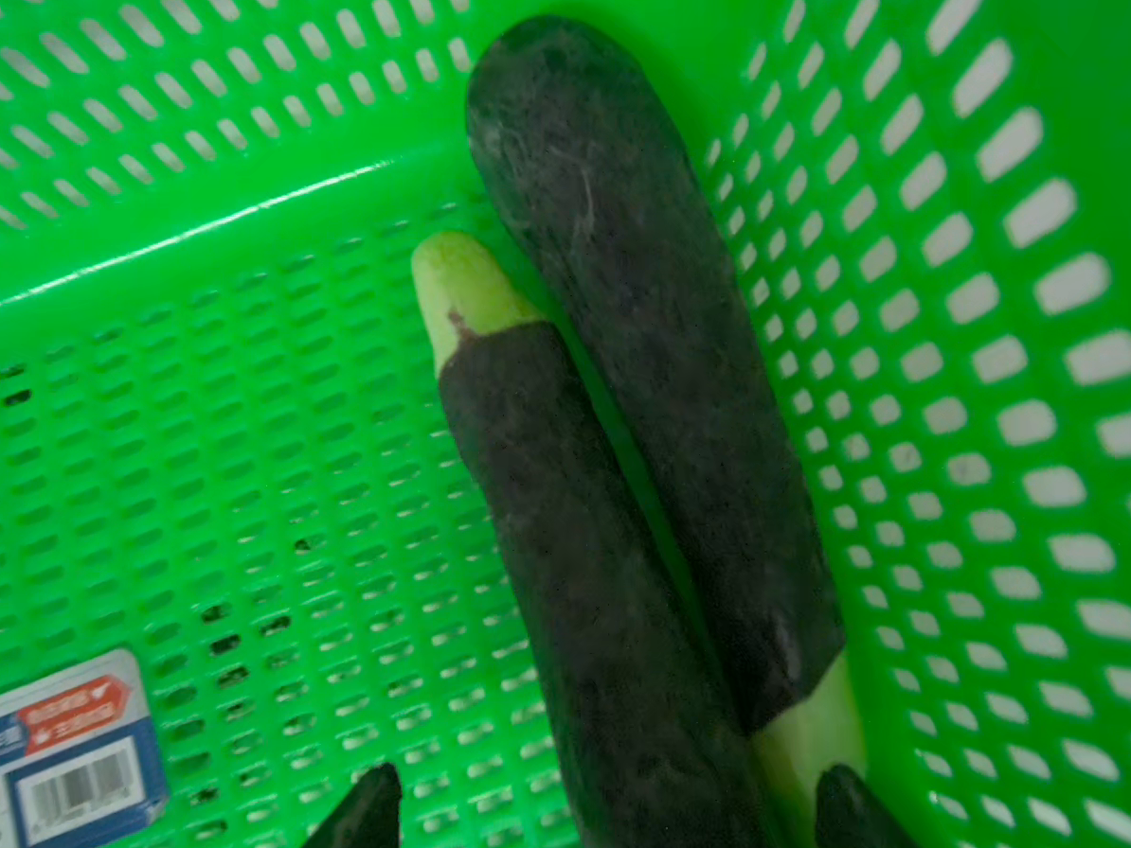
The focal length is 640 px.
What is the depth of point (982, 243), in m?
0.077
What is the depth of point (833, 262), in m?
0.104
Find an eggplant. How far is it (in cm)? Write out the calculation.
Pixel: (580, 153)
Opposite edges: (518, 26), (864, 753)
Size in the image = √((864 - 518)² + (753 - 26)²) = 805 px
Physical size ≈ 13.3 cm
Depth = focal length × physical size / size in the image = 640 × 13.3 / 805 = 10.6 cm
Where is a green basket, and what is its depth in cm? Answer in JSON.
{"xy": [1129, 264], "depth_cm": 6.3}
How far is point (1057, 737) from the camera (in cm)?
8.8
